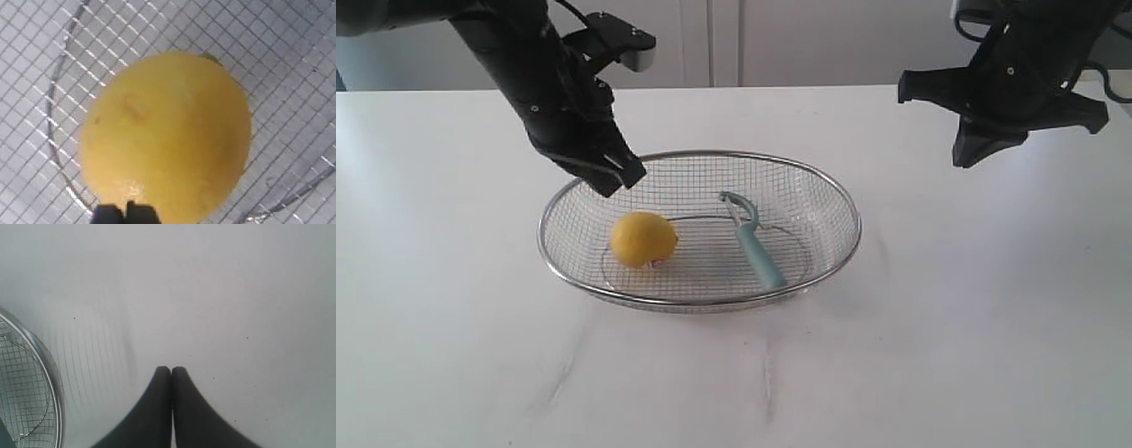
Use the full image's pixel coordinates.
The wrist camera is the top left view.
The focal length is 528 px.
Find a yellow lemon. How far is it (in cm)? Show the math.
Position in the image: (167, 138)
Opposite edges: (92, 102), (244, 167)
Span in the image = √((244 − 92)² + (167 − 102)²) = 165 px
Actual span ≈ 5.5 cm
Depth = focal length × actual span / span in the image = 528 × 5.5 / 165 = 17.6 cm
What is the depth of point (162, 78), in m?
0.169
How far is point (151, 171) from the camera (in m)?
0.162
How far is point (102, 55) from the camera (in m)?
0.218
